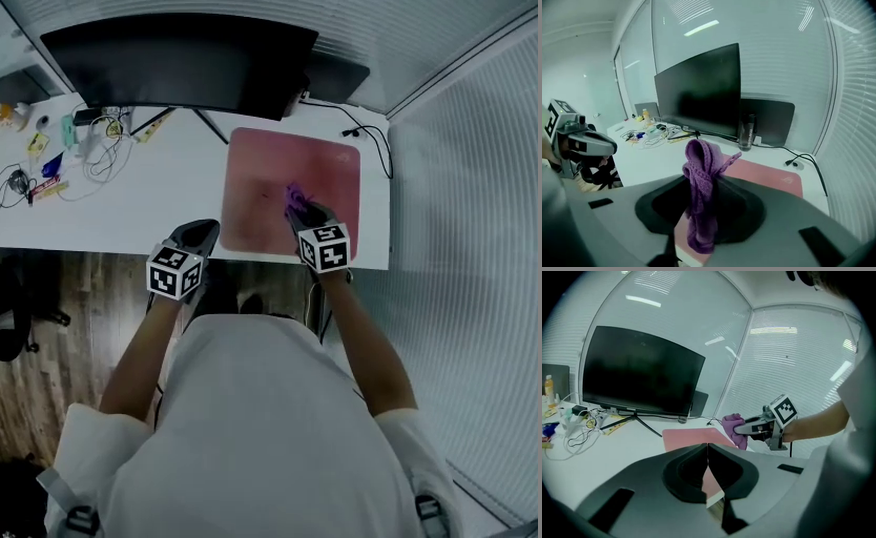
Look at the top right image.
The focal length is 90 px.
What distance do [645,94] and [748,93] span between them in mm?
1209

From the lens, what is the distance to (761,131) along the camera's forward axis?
1.512ft

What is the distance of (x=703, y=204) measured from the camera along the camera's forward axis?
0.085m

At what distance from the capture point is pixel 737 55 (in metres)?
0.242

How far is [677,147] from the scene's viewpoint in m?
0.538

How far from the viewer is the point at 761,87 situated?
1.355 feet

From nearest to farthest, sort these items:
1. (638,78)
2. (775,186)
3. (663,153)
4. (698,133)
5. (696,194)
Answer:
(696,194) → (775,186) → (663,153) → (698,133) → (638,78)

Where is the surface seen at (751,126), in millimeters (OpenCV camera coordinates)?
(195, -32, 401)

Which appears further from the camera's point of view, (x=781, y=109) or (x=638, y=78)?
(x=638, y=78)

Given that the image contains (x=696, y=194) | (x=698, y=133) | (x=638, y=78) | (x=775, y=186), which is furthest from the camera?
(x=638, y=78)

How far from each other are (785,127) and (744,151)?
9.47 inches

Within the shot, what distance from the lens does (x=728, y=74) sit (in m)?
0.291

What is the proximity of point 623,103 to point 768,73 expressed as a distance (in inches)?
124.02

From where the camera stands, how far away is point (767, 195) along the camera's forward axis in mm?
51

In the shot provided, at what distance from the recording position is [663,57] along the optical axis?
0.598m

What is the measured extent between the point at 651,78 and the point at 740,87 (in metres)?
0.973

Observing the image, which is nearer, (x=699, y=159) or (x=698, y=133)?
(x=699, y=159)

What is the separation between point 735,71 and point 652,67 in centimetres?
92.2

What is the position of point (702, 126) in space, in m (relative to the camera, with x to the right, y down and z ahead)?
(-0.032, -0.034, 0.463)

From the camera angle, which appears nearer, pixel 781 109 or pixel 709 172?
pixel 709 172

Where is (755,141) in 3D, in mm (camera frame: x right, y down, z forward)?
(267, 49, 502)

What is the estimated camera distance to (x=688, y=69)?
1.207 feet

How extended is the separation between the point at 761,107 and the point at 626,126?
1551mm
